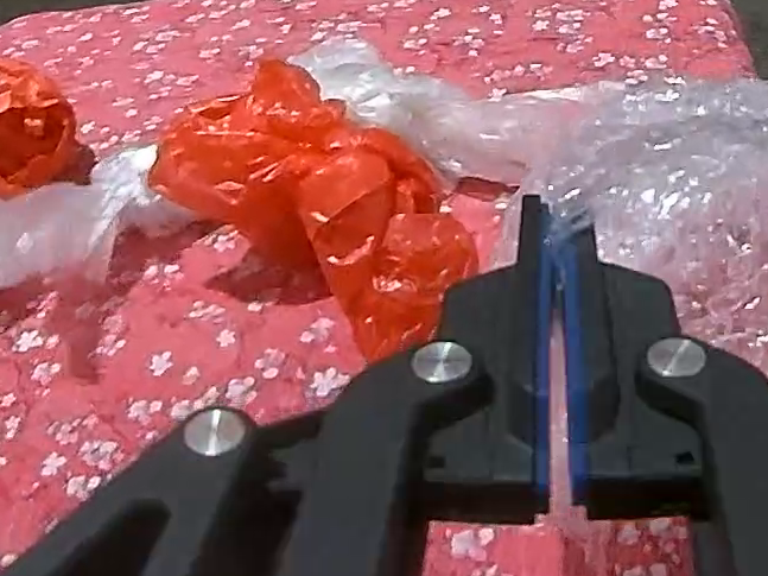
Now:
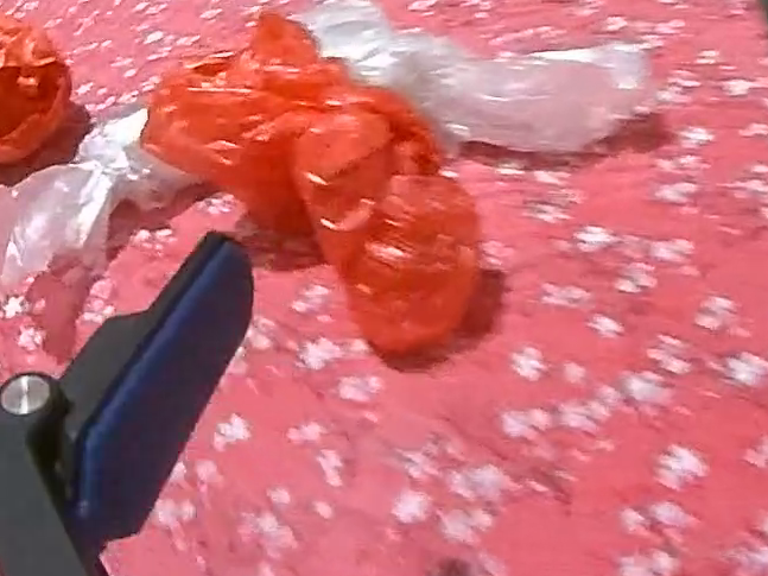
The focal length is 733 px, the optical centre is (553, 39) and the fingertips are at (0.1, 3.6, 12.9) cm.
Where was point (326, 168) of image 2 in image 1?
[330, 207]
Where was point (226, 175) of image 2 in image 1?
[233, 214]
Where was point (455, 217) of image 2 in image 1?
[453, 252]
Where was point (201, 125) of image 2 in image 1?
[208, 167]
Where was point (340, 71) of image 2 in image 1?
[339, 114]
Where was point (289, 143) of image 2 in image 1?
[293, 183]
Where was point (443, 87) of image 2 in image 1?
[438, 126]
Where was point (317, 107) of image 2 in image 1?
[320, 149]
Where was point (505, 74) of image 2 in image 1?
[497, 113]
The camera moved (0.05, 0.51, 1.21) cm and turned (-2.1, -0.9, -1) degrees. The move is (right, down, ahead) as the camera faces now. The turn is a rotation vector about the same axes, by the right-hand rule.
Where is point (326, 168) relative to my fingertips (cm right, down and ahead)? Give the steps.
In image 1: (330, 207)
Lens distortion: too large to triangulate
Depth by eye ≈ 20.5 cm
Right of the camera ≈ -6.6 cm
Down from the camera ≈ 3.8 cm
Offset = (right, down, depth) - fingertips = (-6.6, 3.8, 20.5) - (0.1, 3.6, 12.9) = (-6.7, 0.2, 7.6) cm
If I closed now, would that point be between the fingertips? no
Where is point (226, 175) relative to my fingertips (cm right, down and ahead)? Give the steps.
In image 1: (233, 214)
Lens distortion: too large to triangulate
Depth by eye ≈ 22.3 cm
Right of the camera ≈ -10.9 cm
Down from the camera ≈ 4.5 cm
Offset = (right, down, depth) - fingertips = (-10.9, 4.5, 22.3) - (0.1, 3.6, 12.9) = (-11.0, 0.9, 9.4) cm
If I closed now, would that point be between the fingertips? no
